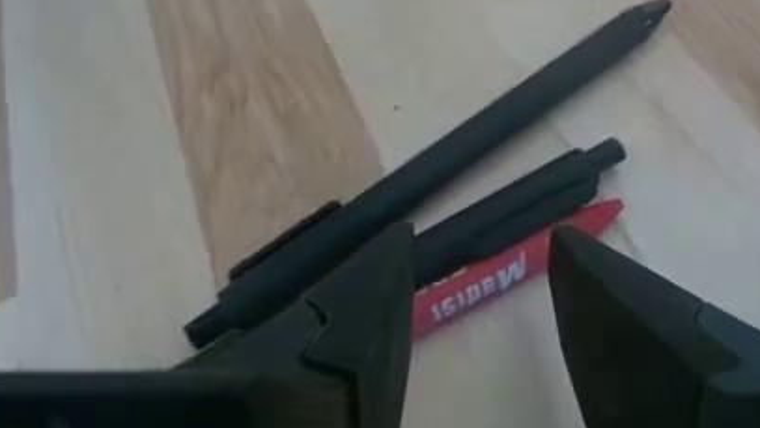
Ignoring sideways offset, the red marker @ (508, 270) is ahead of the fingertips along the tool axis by 0.018 m.
